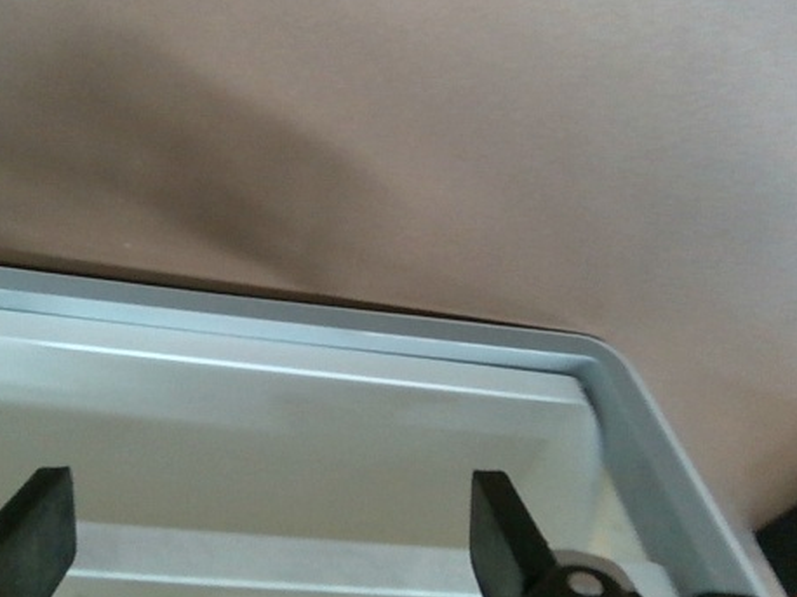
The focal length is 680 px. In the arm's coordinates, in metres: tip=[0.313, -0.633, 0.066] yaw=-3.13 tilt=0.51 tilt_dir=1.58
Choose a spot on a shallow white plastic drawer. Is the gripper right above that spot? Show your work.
Shallow white plastic drawer: pixel (188, 437)
Spot straight below the gripper: (272, 507)
Gap right in the image ≈ -0.032 m
Gap up in the image ≈ -0.033 m (measured in the arm's xy plane; from this camera angle, the point appears above the landing spot)
Image right, in the arm's axes = (cos(yaw), sin(yaw)) = (cos(-3.13), sin(-3.13)) = (-1.000, -0.012)
Image up, in the arm's axes = (-sin(yaw), cos(yaw)) = (0.012, -1.000)
Move = gap right · image right + gap up · image up = -0.032 · (-1.000, -0.012) + (-0.033) · (0.012, -1.000) = (0.032, 0.033) m
Target = tip + move = (0.313, -0.633) + (0.032, 0.033) = (0.345, -0.600) m
Length of the move = √(0.032² + 0.033²) = 0.046 m
Lined up (within 0.02 m)? 0.046 ≥ 0.02, so no
